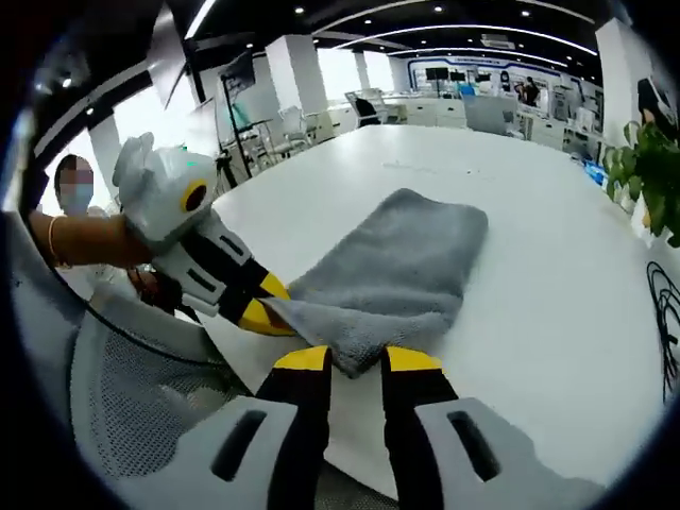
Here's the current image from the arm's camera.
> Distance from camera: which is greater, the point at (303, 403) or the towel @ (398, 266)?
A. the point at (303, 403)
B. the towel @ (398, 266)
B
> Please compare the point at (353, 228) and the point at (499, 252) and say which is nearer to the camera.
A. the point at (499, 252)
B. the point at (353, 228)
A
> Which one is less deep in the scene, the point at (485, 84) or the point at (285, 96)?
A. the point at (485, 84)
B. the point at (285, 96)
A
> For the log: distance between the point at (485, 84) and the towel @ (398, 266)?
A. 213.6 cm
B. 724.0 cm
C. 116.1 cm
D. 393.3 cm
D
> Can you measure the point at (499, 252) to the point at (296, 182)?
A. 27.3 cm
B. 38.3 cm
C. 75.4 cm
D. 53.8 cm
D
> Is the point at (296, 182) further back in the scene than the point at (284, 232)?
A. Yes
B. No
A
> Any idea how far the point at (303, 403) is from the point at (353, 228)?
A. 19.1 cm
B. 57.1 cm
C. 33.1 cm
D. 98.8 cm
C
